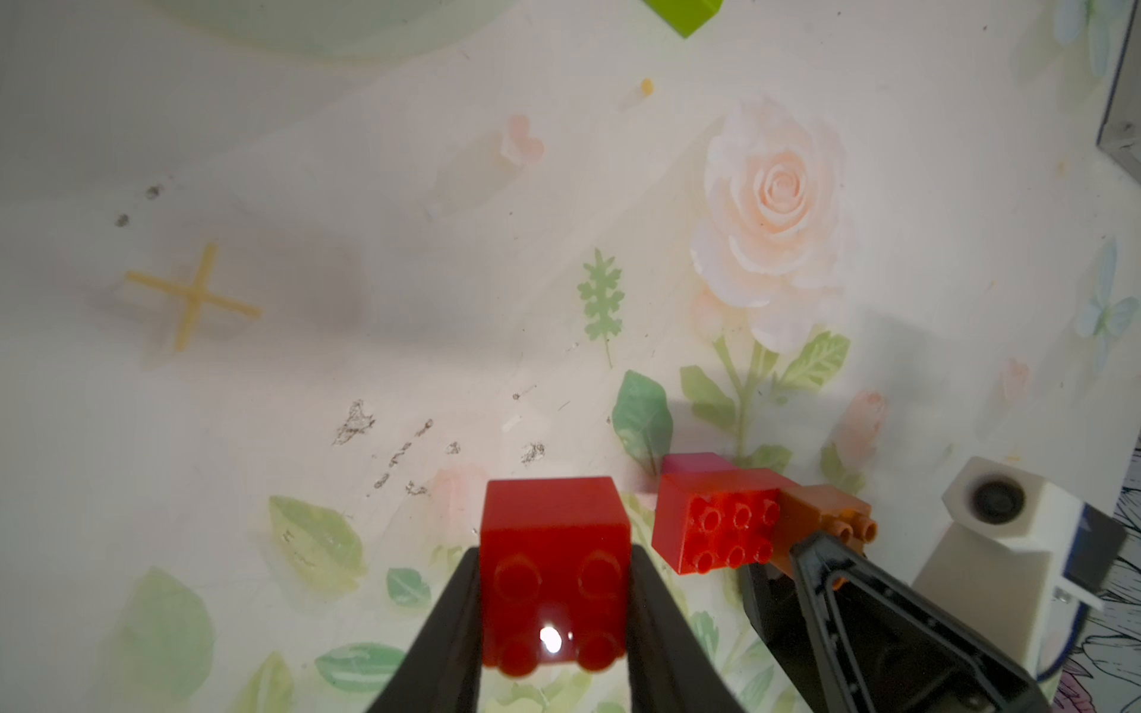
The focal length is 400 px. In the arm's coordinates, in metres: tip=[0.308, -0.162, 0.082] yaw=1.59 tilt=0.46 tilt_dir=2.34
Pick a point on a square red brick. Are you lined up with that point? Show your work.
Square red brick: at (553, 519)
Going straight down, the gripper lands at: (558, 571)
Offset right in the picture ≈ -0.005 m
Offset up in the picture ≈ 0.019 m
Picture right, in the arm's axes = (cos(yaw), sin(yaw)) = (cos(1.59), sin(1.59)) = (-0.019, 1.000)
Picture up, in the arm's axes = (-sin(yaw), cos(yaw)) = (-1.000, -0.019)
Move = offset right × picture right + offset up × picture up = -0.005 × (-0.019, 1.000) + 0.019 × (-1.000, -0.019) = (-0.019, -0.005) m
New position = tip + move = (0.308, -0.162) + (-0.019, -0.005) = (0.289, -0.167) m
Distance to move = √((-0.019)² + (-0.005)²) = 0.01965 m
Lined up (within 0.02 m)? 0.01965 < 0.02, so yes
